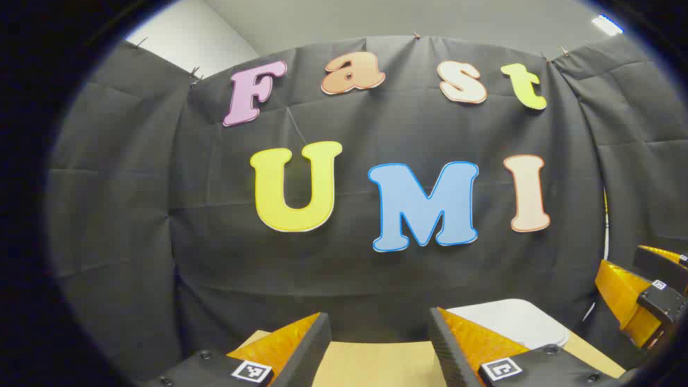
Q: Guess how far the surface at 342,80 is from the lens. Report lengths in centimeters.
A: 69.1 centimetres
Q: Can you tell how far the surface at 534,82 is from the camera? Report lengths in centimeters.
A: 53.9 centimetres
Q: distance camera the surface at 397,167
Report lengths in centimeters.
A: 61.1 centimetres
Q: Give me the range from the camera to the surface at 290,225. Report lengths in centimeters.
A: 64.8 centimetres
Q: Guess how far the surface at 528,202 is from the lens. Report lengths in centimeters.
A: 52.5 centimetres
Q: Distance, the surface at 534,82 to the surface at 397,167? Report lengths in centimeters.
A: 73.0 centimetres
